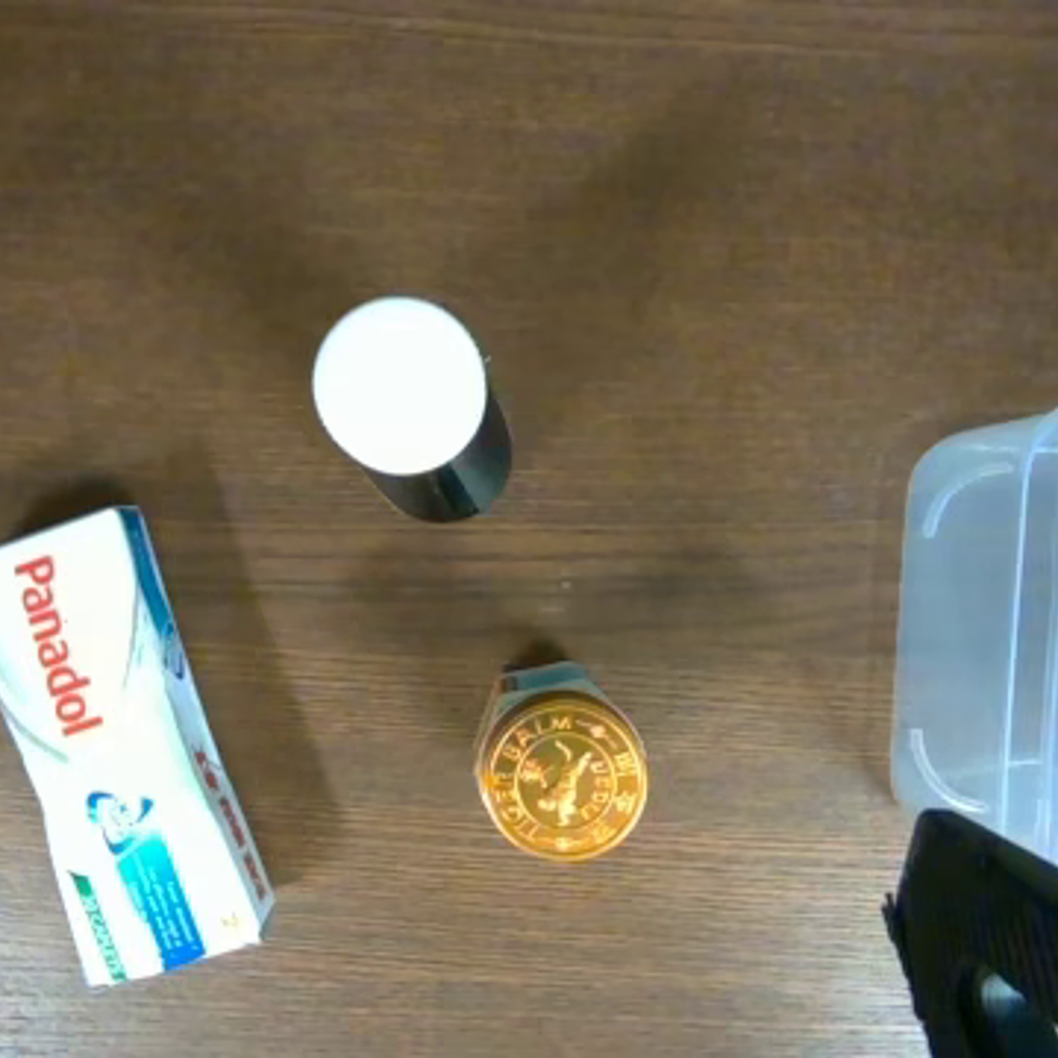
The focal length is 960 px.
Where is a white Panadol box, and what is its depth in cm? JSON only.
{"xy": [63, 603], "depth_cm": 24.9}
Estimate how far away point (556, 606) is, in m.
0.275
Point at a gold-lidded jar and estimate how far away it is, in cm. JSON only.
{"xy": [556, 747], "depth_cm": 22.3}
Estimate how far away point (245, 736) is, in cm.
27.9
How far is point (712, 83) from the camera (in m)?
0.271
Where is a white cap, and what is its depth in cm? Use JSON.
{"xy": [401, 383], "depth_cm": 16.6}
